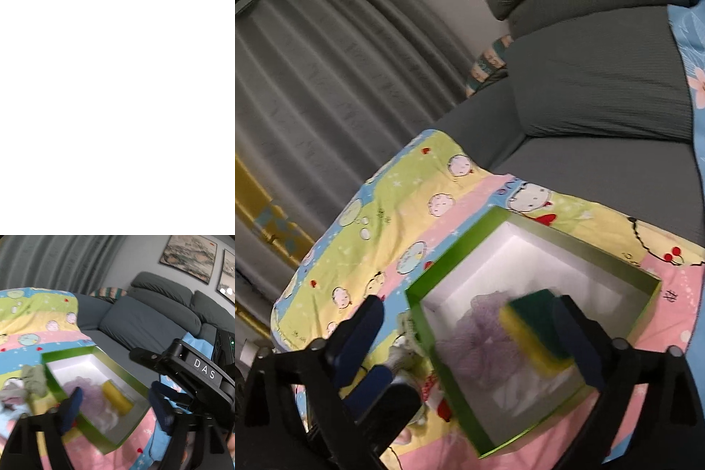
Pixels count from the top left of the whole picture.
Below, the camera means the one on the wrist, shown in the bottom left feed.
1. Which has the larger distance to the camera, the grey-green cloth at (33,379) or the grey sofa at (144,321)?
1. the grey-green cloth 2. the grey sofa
2. the grey sofa
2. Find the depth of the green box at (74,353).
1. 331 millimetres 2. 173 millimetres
1. 331 millimetres
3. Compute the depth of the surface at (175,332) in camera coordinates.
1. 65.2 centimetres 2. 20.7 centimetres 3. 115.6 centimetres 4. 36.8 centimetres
1. 65.2 centimetres
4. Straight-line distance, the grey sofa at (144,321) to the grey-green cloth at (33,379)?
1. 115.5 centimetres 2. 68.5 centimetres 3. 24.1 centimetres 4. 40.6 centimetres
2. 68.5 centimetres
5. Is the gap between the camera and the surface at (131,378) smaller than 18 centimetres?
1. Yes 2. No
2. No
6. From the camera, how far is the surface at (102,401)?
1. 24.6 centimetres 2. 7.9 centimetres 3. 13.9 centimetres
1. 24.6 centimetres
